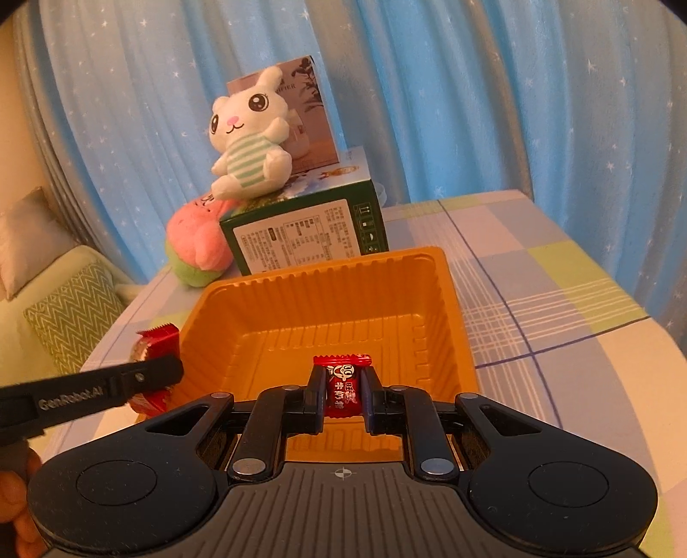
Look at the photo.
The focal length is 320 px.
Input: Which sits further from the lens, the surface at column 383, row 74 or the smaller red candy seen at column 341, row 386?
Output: The surface at column 383, row 74
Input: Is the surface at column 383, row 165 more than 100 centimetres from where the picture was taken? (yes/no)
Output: No
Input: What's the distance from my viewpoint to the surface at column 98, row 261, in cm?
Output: 106.4 centimetres
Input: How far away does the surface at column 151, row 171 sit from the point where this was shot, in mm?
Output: 864 millimetres
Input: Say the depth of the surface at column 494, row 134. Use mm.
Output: 519 millimetres
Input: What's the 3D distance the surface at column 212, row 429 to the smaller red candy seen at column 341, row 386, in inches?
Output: 2.5 inches
